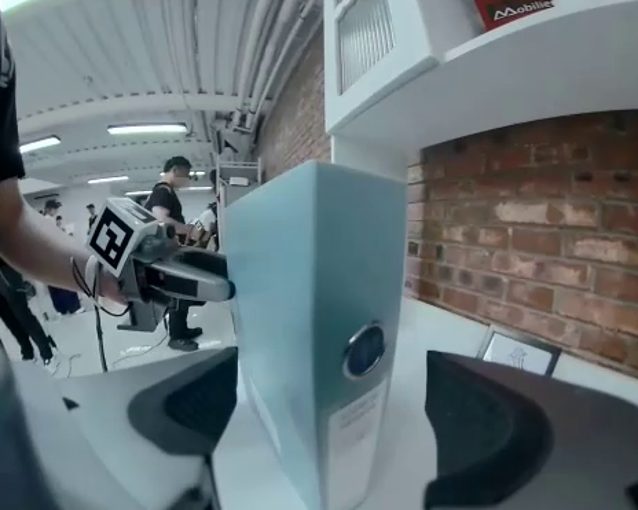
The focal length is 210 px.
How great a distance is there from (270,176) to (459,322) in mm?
2627

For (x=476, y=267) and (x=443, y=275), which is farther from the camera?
(x=443, y=275)

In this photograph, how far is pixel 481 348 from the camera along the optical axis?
1.105 feet

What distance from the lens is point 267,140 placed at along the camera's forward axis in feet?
8.687

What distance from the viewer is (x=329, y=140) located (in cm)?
108.5

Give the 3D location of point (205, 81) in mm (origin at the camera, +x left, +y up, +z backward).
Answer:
(1519, 2256, -2061)

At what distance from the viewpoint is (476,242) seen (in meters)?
0.442

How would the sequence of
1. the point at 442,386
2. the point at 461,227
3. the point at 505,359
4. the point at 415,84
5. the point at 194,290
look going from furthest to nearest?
the point at 461,227 → the point at 505,359 → the point at 415,84 → the point at 194,290 → the point at 442,386

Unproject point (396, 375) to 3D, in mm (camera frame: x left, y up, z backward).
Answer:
(-154, -246, -369)

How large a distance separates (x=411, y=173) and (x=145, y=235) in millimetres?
691

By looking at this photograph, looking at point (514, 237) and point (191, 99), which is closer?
point (514, 237)

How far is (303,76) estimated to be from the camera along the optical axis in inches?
53.56

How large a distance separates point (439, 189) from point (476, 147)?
0.503ft

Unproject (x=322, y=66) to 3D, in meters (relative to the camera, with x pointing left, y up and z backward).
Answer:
(-0.008, 1.227, -1.070)

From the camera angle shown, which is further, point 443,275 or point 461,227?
point 443,275

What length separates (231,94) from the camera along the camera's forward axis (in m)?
2.449

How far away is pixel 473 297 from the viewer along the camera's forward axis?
0.456m

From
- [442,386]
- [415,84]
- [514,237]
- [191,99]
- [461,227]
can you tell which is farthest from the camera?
[191,99]

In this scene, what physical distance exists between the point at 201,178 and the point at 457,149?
4.899 m

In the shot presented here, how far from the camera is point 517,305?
1.146ft

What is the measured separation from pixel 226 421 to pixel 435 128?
0.532 metres

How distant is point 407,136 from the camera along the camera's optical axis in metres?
0.426

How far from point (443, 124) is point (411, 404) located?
1.772 ft
